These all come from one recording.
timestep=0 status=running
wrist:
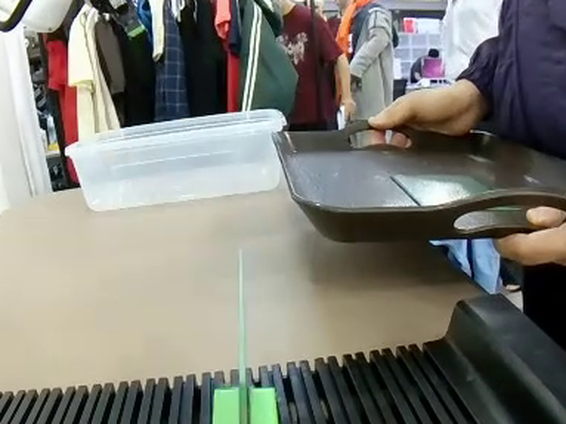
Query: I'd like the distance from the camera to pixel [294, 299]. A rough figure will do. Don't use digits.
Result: forty-two centimetres
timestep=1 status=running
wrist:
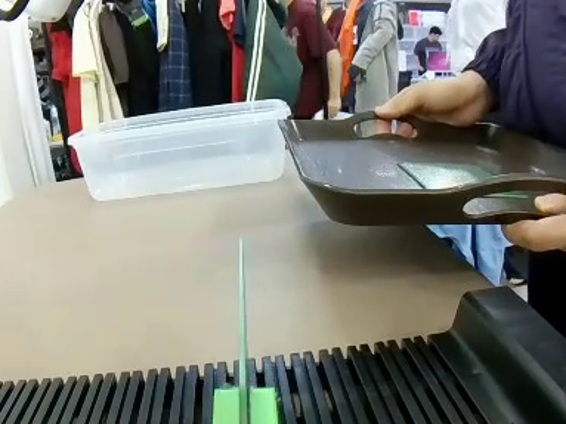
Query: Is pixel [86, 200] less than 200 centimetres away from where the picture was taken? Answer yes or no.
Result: yes
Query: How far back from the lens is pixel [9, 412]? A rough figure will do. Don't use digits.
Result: twenty-four centimetres
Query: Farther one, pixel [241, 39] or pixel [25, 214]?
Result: pixel [241, 39]
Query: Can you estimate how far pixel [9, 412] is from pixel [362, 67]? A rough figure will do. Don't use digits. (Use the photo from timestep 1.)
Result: three hundred sixteen centimetres
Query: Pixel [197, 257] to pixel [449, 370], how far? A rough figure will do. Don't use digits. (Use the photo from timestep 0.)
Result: thirty-two centimetres
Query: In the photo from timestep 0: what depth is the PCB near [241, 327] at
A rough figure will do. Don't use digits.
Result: thirty-seven centimetres
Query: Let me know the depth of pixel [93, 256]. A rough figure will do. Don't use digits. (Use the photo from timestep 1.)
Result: fifty-three centimetres
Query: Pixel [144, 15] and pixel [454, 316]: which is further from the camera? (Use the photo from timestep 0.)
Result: pixel [144, 15]
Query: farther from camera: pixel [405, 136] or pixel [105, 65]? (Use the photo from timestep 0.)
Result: pixel [105, 65]
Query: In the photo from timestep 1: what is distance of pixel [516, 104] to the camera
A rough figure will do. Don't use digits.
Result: fifty-three centimetres
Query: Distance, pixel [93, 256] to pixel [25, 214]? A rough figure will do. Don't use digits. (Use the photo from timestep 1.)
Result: thirty centimetres
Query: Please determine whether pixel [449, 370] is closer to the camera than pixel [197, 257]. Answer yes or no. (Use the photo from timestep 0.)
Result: yes
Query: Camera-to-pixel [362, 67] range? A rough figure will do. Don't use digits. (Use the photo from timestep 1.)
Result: three hundred seventeen centimetres
